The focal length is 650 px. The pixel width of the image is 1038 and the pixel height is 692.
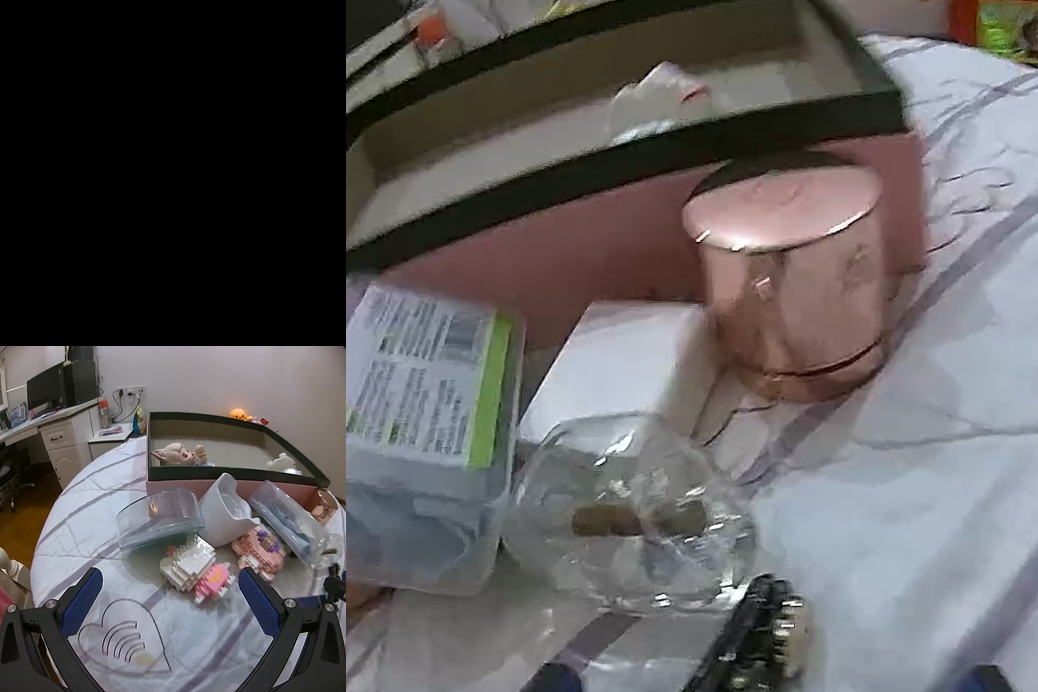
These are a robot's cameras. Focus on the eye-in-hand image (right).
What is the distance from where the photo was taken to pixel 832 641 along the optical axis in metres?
0.116

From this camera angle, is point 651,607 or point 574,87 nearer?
point 651,607

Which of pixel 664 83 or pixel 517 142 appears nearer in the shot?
pixel 664 83

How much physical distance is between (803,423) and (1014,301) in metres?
0.073

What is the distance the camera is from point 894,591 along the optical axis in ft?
0.392

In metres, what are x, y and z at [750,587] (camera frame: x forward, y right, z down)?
(0.122, 0.011, 0.047)

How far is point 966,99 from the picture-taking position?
26.7 centimetres

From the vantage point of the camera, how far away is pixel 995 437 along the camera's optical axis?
140 millimetres

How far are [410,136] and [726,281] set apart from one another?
12.82 inches

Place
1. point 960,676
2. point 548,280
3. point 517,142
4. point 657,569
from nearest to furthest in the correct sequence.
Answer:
point 960,676
point 657,569
point 548,280
point 517,142

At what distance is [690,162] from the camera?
171mm

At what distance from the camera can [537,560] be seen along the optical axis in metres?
0.134

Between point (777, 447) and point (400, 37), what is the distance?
1469 millimetres

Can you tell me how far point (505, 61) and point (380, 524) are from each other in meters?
0.321

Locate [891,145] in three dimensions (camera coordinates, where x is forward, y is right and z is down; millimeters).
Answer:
(166, 52, -57)

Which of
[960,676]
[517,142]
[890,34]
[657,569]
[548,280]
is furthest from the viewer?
[890,34]

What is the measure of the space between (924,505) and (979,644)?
0.035 m

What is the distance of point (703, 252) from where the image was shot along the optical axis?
0.498 feet

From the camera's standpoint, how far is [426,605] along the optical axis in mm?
149

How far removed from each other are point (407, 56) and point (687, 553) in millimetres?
1485

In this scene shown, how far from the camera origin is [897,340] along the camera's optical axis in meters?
0.170

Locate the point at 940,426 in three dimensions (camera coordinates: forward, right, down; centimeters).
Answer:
(14.6, 5.9, 1.8)

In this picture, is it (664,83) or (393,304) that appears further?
(664,83)
